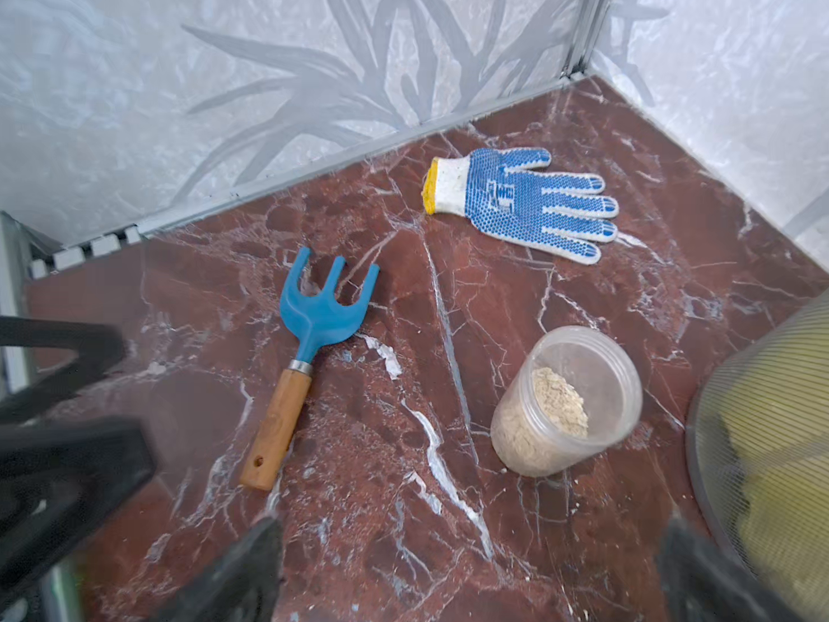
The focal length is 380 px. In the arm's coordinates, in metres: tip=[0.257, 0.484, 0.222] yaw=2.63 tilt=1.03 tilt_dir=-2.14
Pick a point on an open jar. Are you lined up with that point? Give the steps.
Open jar: pixel (566, 403)
Where the gripper would land if it went straight down: (441, 560)
Error right in the image ≈ 0.064 m
Error up in the image ≈ 0.069 m
Image right, in the arm's axes = (cos(yaw), sin(yaw)) = (cos(2.63), sin(2.63)) = (-0.872, 0.490)
Image up, in the arm's axes = (-sin(yaw), cos(yaw)) = (-0.490, -0.872)
Move = error right × image right + error up × image up = 0.064 × (-0.872, 0.490) + 0.069 × (-0.490, -0.872) = (-0.090, -0.029) m
Target = tip + move = (0.257, 0.484) + (-0.090, -0.029) = (0.167, 0.455) m
Distance to move = √((-0.090)² + (-0.029)²) = 0.095 m
Lined up (within 0.02 m)? 0.095 ≥ 0.02, so no
